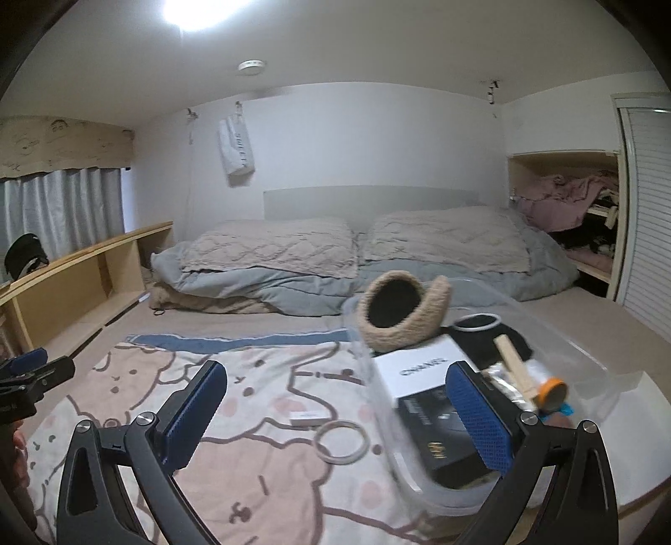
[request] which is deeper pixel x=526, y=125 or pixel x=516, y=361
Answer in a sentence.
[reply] Given pixel x=526, y=125 and pixel x=516, y=361, the farther one from the lens is pixel x=526, y=125.
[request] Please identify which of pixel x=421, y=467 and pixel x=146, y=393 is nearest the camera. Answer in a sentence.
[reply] Between pixel x=421, y=467 and pixel x=146, y=393, the one that comes first in depth is pixel x=421, y=467.
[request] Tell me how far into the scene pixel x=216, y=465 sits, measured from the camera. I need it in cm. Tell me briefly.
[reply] The camera is separated from pixel x=216, y=465 by 30.5 centimeters.
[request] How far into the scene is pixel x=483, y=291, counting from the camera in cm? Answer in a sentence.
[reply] In this image, the depth of pixel x=483, y=291 is roughly 81.7 centimeters.
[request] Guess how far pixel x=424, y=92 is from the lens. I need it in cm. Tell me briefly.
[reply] The image puts pixel x=424, y=92 at a depth of 103.2 centimeters.
